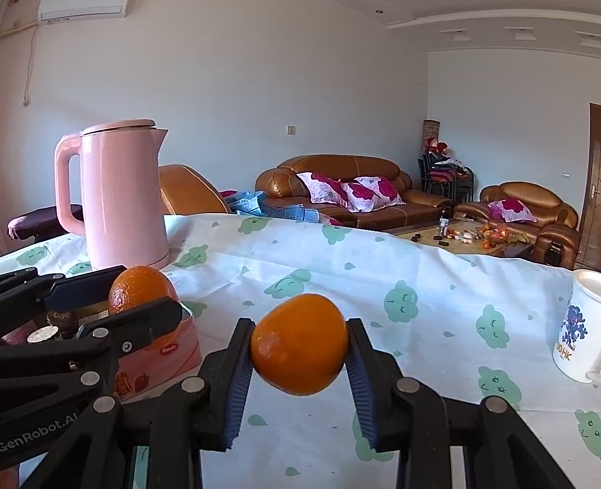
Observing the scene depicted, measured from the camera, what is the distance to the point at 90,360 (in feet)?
0.28

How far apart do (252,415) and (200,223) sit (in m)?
0.38

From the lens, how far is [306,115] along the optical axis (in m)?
2.97

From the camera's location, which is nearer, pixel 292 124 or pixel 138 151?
pixel 138 151

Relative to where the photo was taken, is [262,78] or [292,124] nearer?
[262,78]

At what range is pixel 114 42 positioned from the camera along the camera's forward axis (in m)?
1.69

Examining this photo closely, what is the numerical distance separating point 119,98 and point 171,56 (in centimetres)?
56.7

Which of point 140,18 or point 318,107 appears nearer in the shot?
point 140,18

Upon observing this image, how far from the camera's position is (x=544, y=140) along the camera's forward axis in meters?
2.78

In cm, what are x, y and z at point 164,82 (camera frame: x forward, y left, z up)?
(207.2, 112.2, 135.3)

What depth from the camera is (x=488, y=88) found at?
10.595 ft

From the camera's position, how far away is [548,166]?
2.81 m

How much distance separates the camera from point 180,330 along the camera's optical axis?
216 mm

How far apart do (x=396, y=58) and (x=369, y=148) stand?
4.854ft

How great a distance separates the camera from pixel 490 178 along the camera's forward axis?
3.53 meters

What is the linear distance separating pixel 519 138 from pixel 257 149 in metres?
3.36

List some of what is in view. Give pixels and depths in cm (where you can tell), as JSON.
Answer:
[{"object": "tin", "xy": [166, 353], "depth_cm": 21.0}, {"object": "white mug", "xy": [589, 328]}, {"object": "pink kettle", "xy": [121, 200], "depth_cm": 36.8}]

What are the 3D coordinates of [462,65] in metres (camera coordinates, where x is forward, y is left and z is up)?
(3.458, -2.416, 2.672)
